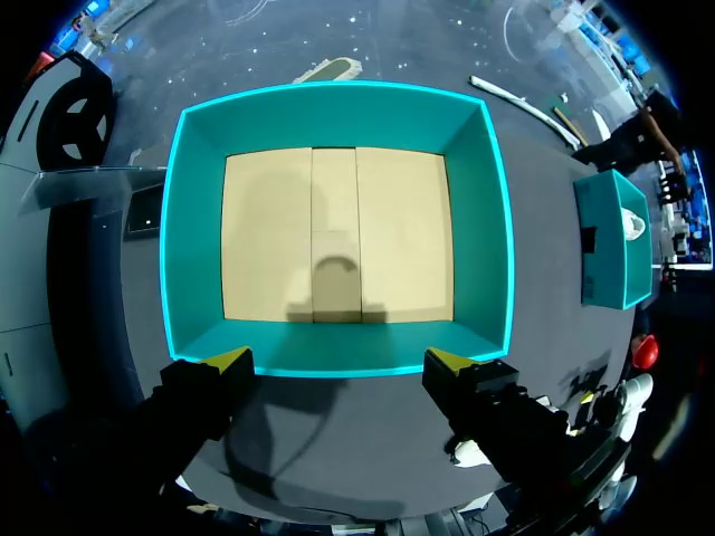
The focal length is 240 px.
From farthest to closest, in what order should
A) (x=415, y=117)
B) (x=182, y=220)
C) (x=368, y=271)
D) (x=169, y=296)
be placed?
(x=368, y=271)
(x=415, y=117)
(x=182, y=220)
(x=169, y=296)

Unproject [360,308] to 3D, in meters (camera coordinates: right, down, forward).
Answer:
(0.018, 0.061, 0.332)

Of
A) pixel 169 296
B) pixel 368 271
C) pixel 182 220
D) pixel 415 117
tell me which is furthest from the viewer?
pixel 368 271

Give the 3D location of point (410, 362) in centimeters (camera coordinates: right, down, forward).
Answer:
(6.0, 9.3, 20.9)

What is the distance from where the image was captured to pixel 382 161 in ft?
1.09

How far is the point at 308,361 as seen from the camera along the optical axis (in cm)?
21.5

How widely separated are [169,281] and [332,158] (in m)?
0.28

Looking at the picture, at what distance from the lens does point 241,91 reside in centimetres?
33.2

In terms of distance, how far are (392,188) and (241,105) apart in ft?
0.78

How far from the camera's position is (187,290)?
237 millimetres

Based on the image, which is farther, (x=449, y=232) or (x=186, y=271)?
(x=449, y=232)

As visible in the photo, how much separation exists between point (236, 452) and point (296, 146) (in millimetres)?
593

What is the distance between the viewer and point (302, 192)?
327 mm

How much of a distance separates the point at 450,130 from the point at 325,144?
0.601 ft

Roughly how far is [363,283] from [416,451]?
361 mm

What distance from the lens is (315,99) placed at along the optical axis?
0.22 metres

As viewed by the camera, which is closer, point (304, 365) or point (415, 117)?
point (304, 365)

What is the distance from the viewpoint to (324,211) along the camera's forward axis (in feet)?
1.08

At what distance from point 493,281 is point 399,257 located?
140 millimetres

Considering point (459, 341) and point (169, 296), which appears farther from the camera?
point (459, 341)

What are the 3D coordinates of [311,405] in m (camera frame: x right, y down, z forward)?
(-0.060, 0.232, 0.341)

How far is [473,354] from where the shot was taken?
0.21 m

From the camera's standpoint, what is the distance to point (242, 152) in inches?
12.61
